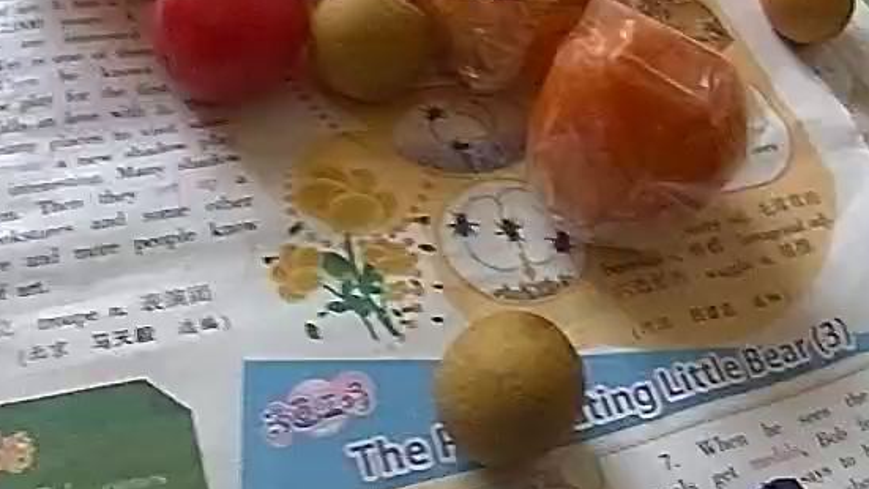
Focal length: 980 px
If the arm must stay on the far side of the red tomato at <223, 27> from the small yellow-green fruit at <511, 382>, which side of the red tomato at <223, 27> should it be on, right or left?

left

If the image were cropped to keep only x < width / 2, would the red tomato at <223, 27> be cut out?

no

